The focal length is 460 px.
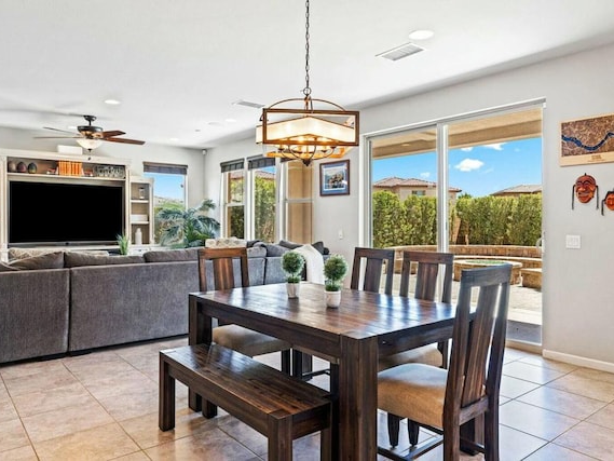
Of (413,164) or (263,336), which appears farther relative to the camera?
(413,164)

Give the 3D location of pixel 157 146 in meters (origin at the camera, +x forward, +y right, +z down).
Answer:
(9.07, -2.94, -1.65)

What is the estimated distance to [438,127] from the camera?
5.14 meters

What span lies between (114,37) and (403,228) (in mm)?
3702

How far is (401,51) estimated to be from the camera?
3.94m

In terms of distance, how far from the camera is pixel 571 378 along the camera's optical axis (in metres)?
3.61

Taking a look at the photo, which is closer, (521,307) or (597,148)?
(597,148)

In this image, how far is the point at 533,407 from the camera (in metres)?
3.04

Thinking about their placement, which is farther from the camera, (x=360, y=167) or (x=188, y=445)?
(x=360, y=167)

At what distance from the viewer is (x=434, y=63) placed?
422 centimetres

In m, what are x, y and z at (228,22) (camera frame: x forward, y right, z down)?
(3.42, -0.58, -1.55)

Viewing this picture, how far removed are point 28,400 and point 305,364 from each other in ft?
6.35

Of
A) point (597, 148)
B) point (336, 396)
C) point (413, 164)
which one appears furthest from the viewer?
point (413, 164)

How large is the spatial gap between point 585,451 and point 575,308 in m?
1.84

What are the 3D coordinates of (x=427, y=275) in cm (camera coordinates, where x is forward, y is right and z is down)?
(317, 84, 31)

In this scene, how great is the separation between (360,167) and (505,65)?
7.34ft

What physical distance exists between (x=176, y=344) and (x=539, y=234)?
3670 mm

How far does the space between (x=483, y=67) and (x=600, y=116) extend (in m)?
1.11

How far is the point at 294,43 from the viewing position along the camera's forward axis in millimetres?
3811

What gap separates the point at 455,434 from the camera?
6.22ft

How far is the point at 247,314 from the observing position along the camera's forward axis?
261cm

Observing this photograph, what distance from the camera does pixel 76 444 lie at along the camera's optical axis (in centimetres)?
255

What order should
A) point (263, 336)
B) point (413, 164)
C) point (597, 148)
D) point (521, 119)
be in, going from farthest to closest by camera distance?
point (413, 164) → point (521, 119) → point (597, 148) → point (263, 336)
